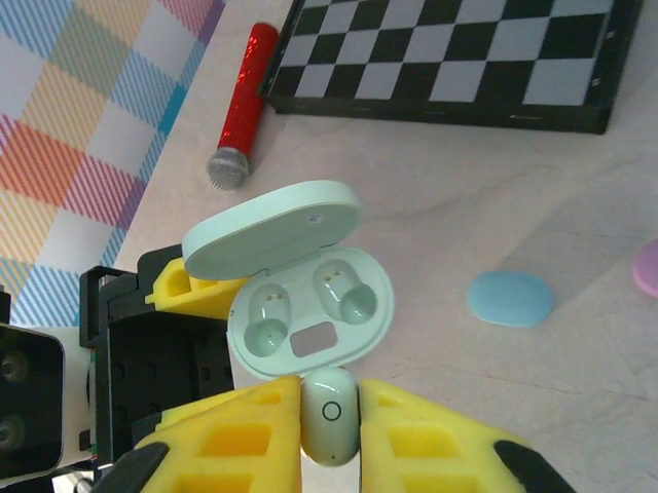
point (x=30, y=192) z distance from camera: 21.4 in
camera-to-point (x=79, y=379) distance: 6.1 in
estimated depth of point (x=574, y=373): 11.4 in
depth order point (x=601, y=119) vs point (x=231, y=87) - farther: point (x=231, y=87)
